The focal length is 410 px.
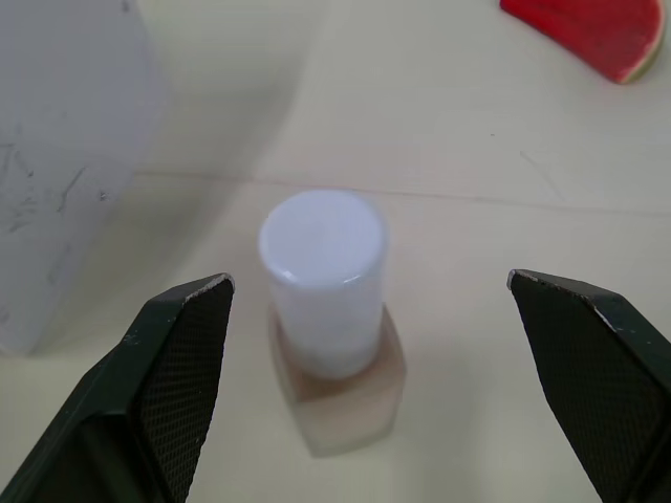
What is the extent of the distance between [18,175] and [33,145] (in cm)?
1.5

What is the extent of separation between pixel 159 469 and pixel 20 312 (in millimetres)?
155

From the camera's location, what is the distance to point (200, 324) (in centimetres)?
7.9

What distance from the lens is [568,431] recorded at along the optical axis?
0.078 m

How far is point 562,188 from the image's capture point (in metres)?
0.226

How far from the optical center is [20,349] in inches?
6.85

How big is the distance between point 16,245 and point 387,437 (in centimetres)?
16.6

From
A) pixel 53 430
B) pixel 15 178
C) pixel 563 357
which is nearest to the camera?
pixel 53 430

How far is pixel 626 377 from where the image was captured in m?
0.063

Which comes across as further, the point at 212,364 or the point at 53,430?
the point at 212,364

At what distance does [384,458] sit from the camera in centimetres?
13.8

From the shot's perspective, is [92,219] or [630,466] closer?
[630,466]

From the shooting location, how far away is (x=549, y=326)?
8.5 cm

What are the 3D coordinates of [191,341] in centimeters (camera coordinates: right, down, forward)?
(-2.6, 1.7, 7.4)

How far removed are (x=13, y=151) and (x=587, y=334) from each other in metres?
0.204

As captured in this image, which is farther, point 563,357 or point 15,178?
point 15,178

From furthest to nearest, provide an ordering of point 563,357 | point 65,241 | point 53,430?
point 65,241 → point 563,357 → point 53,430

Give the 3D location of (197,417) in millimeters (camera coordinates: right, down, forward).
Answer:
(-26, 31, 75)

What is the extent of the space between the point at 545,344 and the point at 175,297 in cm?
7.5

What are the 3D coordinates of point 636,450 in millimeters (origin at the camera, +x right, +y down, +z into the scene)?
(45, 30, 61)

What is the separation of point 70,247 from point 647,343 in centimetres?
22.4

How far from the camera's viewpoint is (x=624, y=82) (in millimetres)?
286

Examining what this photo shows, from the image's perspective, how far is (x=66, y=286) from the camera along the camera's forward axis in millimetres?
197
